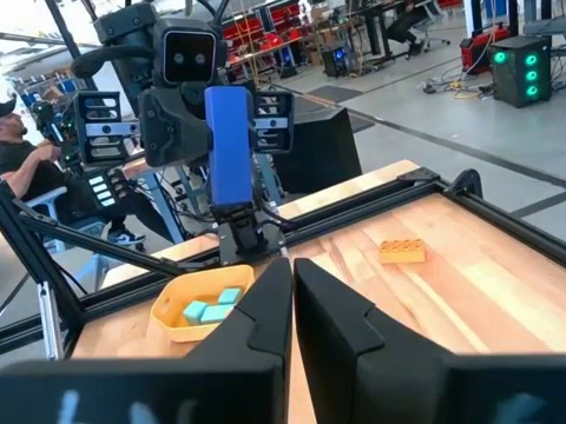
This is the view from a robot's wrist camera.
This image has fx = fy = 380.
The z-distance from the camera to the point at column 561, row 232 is 1762 millimeters.
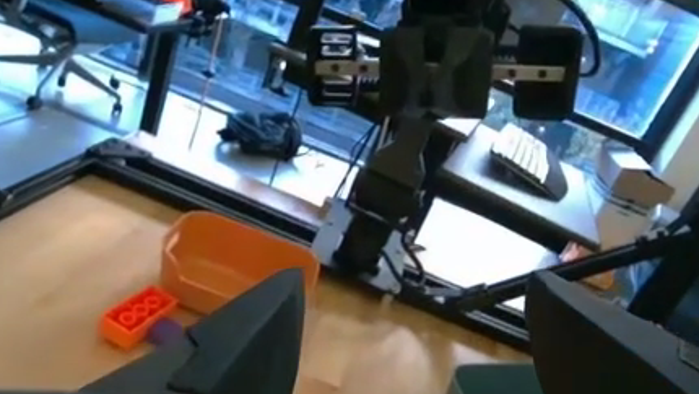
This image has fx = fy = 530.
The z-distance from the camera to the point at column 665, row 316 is 646 millimeters.
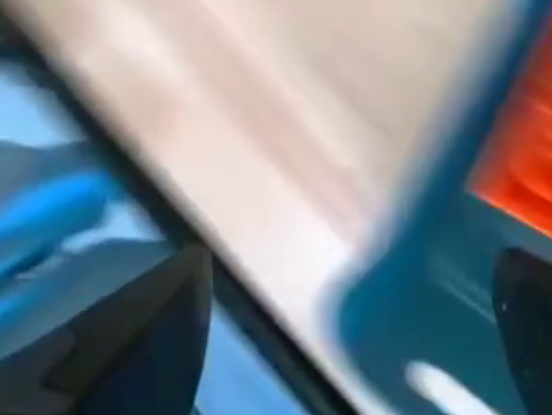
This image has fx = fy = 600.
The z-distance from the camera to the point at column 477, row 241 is 201 millimeters.
